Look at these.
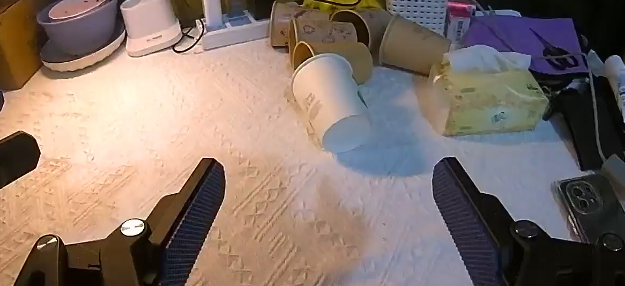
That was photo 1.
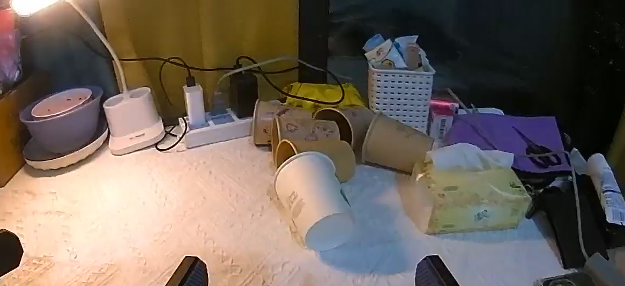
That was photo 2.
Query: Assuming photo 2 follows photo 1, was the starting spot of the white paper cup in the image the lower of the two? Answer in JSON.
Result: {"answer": "no"}
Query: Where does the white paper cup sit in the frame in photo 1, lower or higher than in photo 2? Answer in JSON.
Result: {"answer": "higher"}
